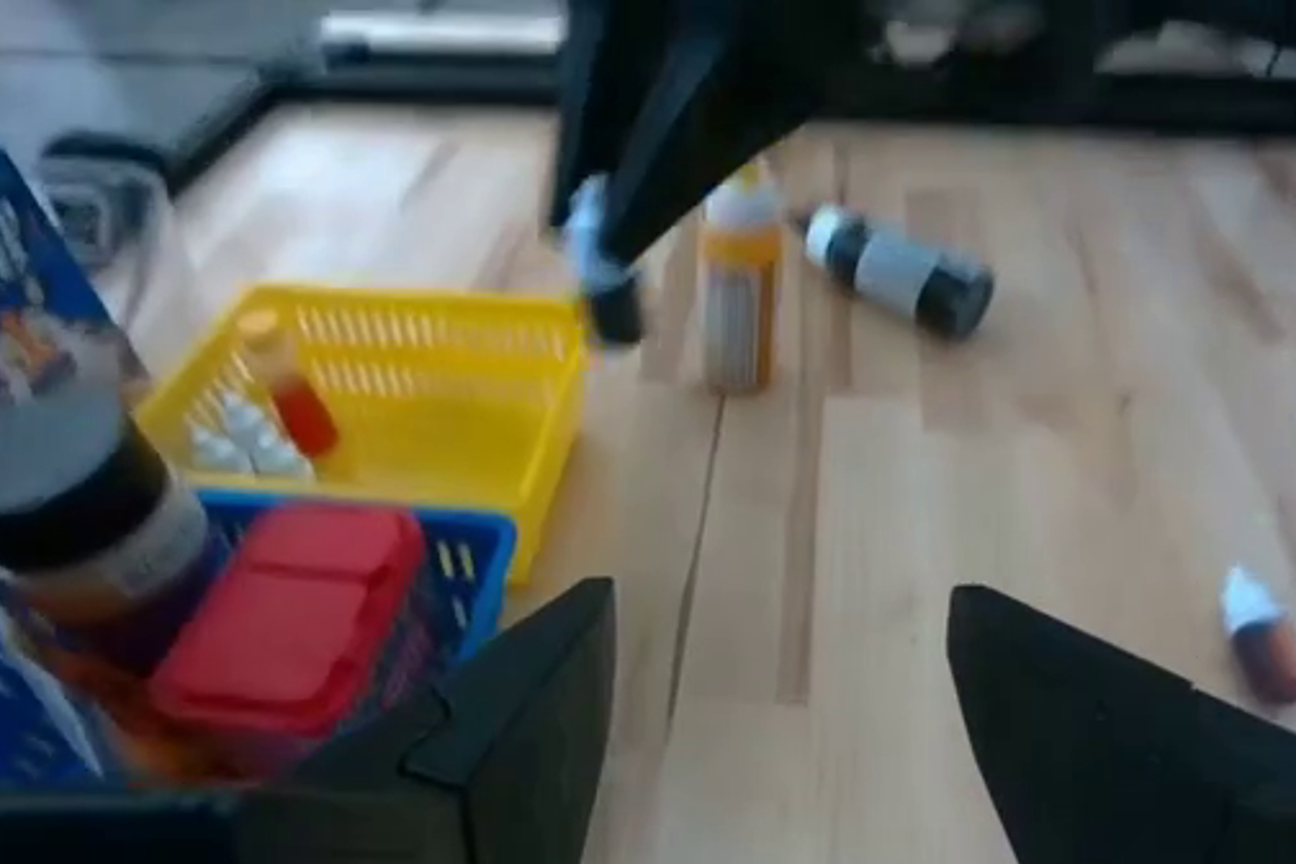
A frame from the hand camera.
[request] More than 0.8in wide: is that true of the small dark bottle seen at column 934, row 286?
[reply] Yes
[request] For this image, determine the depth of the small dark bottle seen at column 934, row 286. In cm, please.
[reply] ~39.0cm
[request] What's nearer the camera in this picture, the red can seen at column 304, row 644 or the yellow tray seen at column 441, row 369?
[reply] The red can
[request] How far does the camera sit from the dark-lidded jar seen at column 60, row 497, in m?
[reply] ~0.192m
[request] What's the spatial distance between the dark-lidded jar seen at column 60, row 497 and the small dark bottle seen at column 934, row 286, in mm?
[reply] ~337mm
